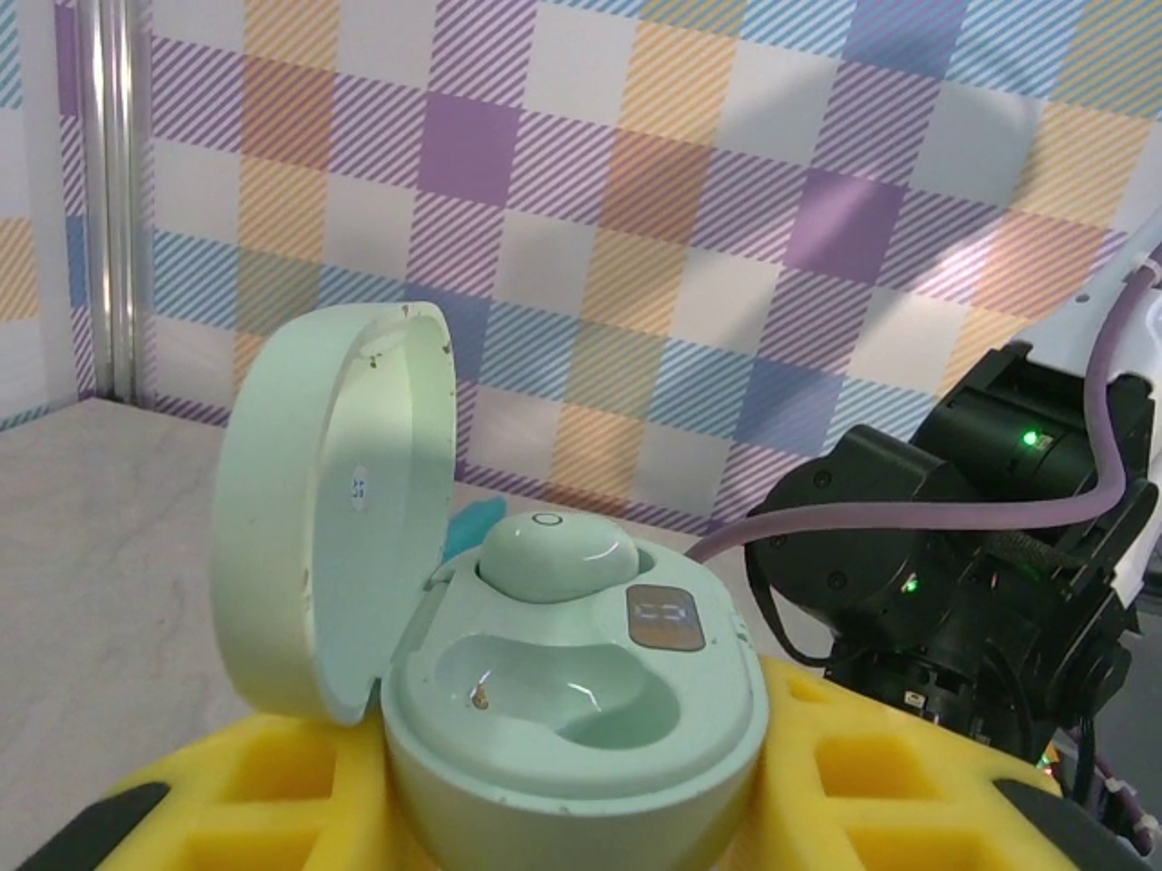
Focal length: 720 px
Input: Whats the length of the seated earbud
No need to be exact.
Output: 0.02 m
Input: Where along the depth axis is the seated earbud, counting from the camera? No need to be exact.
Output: 0.09 m
